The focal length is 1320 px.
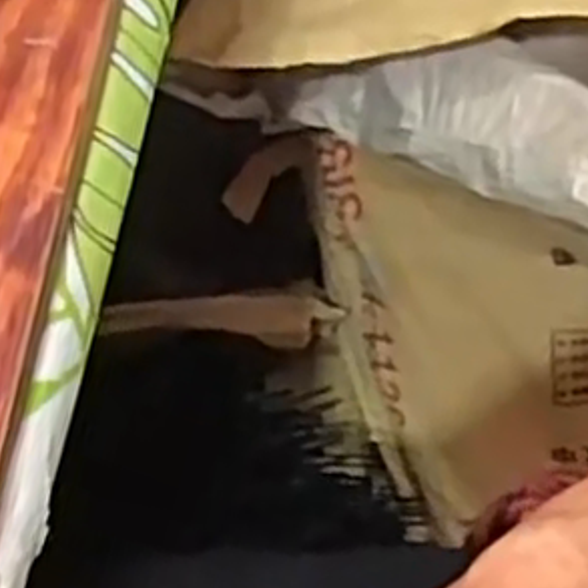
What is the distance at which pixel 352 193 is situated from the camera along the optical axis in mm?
964

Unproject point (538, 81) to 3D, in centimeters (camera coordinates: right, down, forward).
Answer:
(12.5, -10.9, 68.8)

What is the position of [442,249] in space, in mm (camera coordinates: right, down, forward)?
(108, -32, 967)

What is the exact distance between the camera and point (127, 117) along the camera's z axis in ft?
1.618

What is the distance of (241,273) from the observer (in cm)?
123.8

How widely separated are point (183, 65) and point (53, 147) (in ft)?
1.067

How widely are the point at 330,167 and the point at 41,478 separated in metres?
0.568

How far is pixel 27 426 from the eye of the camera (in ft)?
1.400

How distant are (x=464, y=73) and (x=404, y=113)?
0.159 feet

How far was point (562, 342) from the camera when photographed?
98.6 cm

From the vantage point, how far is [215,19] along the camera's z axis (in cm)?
78.3

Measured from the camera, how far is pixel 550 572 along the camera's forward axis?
286 mm

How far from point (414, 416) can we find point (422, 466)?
1.94 inches

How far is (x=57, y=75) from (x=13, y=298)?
88 mm

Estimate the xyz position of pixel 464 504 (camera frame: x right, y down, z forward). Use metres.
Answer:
(0.135, 0.168, 1.045)

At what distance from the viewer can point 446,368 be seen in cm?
98.9

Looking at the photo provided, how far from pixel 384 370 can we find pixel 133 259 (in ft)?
0.975

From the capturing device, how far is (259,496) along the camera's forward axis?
106.2 cm
